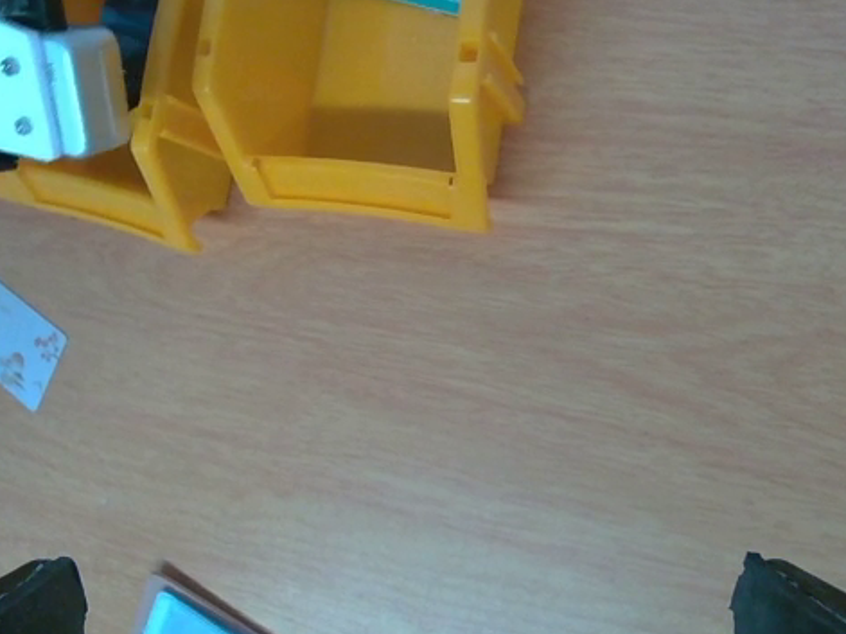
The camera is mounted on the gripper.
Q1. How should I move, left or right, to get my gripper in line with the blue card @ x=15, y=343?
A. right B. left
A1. B. left

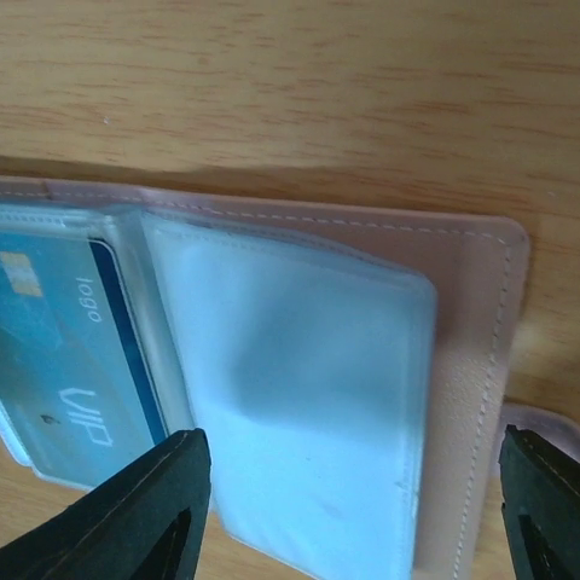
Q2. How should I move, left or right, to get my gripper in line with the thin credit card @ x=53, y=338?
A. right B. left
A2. B. left

